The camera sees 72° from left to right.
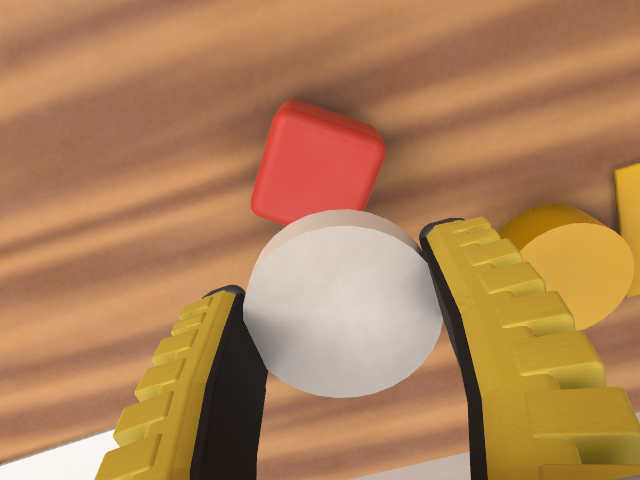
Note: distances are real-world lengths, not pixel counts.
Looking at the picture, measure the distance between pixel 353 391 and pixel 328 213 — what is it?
0.192ft

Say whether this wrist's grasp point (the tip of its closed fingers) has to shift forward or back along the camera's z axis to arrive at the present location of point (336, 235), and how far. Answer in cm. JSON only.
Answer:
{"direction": "back", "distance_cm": 1.8}

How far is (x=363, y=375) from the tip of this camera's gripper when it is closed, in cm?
2.5

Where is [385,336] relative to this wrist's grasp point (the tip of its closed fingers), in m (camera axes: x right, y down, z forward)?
(0.013, 0.010, -0.005)

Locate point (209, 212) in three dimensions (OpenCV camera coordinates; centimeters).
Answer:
(-7.5, -1.9, 29.8)

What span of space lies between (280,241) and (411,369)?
58 mm

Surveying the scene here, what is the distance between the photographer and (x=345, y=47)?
0.26 metres

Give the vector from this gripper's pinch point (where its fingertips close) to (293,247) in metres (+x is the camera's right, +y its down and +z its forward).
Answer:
(-0.014, -0.017, -0.016)

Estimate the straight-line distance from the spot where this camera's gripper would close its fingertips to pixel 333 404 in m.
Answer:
0.25

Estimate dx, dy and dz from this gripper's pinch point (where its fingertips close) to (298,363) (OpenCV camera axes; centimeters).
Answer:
(-1.3, 2.0, -0.1)

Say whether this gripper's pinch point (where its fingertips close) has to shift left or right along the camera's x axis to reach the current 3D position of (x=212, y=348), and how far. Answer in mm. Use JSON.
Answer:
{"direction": "left", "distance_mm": 34}

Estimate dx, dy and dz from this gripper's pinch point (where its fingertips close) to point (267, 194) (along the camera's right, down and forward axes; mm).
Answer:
(-34, -43, 94)

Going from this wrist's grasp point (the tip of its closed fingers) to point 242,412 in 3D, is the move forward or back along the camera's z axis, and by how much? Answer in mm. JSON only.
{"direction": "back", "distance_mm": 29}

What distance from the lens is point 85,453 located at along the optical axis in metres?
0.39

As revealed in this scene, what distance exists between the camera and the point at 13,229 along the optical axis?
304 mm

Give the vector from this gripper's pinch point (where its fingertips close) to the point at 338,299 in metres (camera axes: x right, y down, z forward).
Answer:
(-0.001, -0.002, -0.010)

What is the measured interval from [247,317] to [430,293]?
0.179ft

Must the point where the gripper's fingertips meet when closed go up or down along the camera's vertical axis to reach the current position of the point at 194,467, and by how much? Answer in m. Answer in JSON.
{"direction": "down", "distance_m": 0.022}

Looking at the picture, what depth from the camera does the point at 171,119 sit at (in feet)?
0.90

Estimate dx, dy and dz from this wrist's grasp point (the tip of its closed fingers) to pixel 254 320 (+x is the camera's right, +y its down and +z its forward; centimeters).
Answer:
(-2.6, 0.5, -0.7)
